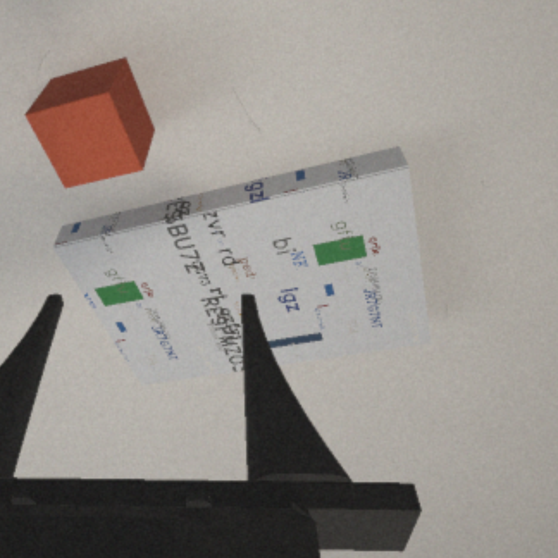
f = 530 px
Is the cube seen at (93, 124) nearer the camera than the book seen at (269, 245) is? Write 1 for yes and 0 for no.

1

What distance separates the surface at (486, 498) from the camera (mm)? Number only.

520

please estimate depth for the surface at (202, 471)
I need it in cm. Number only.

48.7

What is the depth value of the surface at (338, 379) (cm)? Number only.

39.9

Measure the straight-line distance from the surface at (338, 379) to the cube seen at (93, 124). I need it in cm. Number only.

26.0

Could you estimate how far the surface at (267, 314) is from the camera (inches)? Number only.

12.7

